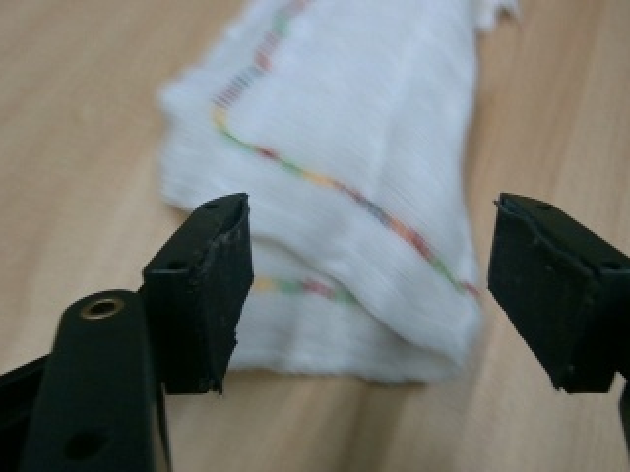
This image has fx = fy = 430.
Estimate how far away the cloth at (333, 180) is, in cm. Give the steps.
Actual size ≈ 12.2 cm
Endpoints: (161, 165), (461, 192)
Size in pixels = √((461 - 161)² + (192 - 165)²) = 301 px
Depth = focal length × actual size / size in pixels = 430 × 12.2 / 301 = 17.4 cm
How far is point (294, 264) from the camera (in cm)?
16.0
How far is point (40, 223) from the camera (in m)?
0.16
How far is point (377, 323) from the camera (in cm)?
15.2
